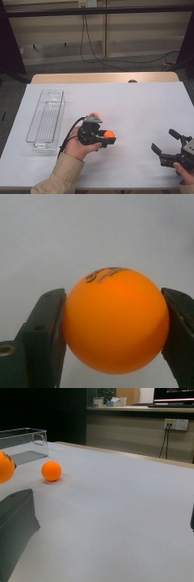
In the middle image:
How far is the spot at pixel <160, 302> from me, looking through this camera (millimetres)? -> 79 mm
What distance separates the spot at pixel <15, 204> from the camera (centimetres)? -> 21.9 cm
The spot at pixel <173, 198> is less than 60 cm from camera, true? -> yes
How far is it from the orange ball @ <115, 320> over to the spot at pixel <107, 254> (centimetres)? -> 15.9 cm
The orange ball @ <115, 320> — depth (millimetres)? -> 70 mm
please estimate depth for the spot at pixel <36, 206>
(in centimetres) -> 22.6 cm
